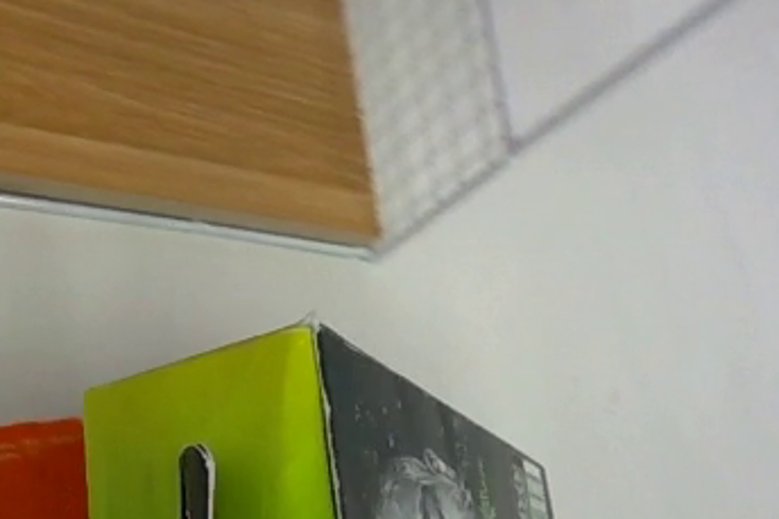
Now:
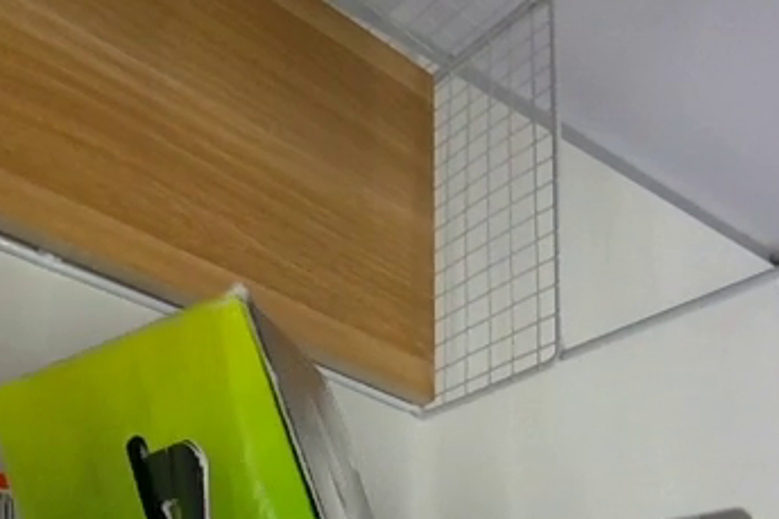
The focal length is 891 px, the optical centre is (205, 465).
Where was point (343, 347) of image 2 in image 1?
[255, 201]
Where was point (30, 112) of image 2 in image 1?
out of view
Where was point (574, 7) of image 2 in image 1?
out of view
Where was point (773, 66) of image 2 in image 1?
out of view
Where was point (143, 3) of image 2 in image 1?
out of view
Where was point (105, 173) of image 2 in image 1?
out of view
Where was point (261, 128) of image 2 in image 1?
out of view
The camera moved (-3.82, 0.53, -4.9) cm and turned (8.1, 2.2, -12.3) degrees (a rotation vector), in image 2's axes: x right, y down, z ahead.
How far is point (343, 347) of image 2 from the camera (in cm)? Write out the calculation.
Same point in image 1: (255, 201)
Lens distortion: small
Corrected for the turn = (255, 201) rotated by (-8.1, -2.2, 12.3) degrees = (260, 345)
Disparity in x = 260 - 343 = -83 px
Pixels from centre = 260 - 205 = 55 px
Depth = (focal length * move right - pixels from centre * move ahead) / disparity = (891 * (-3.82) - 55 * (-4.9)) / (-83) = (-3403.62 - (-269.5)) / (-83) = -3134.12 / (-83) = 37.8 cm
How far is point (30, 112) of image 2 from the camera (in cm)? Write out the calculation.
Same point in image 1: out of view, so can't triangulate
Depth by eye ≈ 32.0 cm
